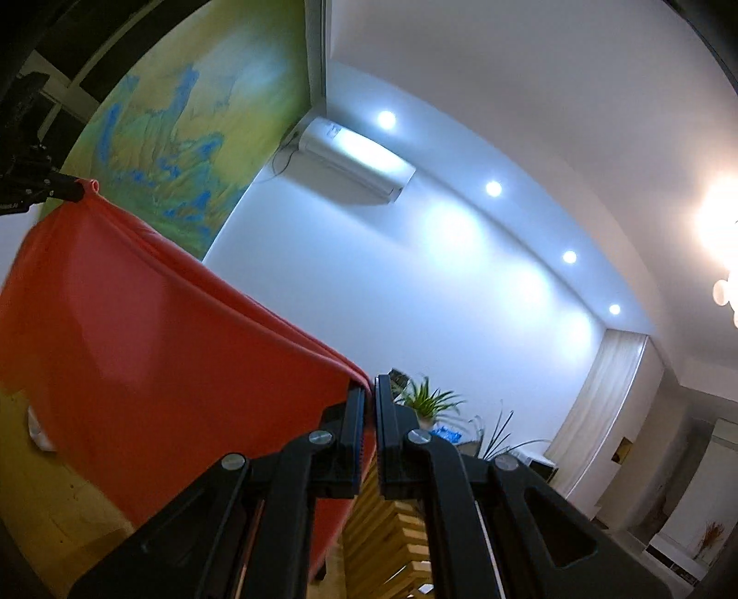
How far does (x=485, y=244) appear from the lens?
215.1cm

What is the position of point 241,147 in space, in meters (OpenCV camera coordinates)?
(-0.805, -0.995, 1.420)

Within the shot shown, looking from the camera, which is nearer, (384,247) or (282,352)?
(282,352)

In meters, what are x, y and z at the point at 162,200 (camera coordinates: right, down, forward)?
(-1.031, -0.528, 1.038)

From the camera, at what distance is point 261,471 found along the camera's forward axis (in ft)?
0.203

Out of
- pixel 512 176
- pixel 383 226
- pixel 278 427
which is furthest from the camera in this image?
pixel 383 226

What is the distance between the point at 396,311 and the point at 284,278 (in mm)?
847

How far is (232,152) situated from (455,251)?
1744 millimetres

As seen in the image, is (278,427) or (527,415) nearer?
(278,427)

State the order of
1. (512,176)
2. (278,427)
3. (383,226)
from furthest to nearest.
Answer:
(383,226) → (512,176) → (278,427)

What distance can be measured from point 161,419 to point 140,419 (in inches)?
0.61

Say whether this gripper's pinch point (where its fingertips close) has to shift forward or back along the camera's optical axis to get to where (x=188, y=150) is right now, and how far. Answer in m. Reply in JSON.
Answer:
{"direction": "forward", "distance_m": 0.873}

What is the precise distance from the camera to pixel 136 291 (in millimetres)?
122

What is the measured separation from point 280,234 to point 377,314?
0.926 m

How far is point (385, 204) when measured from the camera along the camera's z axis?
2031 mm

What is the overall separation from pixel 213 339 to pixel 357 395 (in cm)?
7.4

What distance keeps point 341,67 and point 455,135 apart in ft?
2.806

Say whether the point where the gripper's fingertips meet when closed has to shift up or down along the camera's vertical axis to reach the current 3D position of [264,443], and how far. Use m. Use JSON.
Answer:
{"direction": "down", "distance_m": 0.026}

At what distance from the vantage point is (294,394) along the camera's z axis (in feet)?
0.381

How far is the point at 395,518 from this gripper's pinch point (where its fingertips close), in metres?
0.658

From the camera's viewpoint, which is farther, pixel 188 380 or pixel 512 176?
pixel 512 176

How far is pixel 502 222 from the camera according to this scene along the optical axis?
213.8 cm

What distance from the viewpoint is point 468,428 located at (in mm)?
2192

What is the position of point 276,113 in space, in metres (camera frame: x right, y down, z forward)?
(-0.636, -1.294, 1.482)

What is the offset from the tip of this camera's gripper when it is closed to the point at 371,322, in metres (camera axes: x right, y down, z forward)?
(-0.005, 0.075, 1.917)

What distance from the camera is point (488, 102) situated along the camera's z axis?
114.1 centimetres

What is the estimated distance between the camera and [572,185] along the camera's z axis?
4.381ft
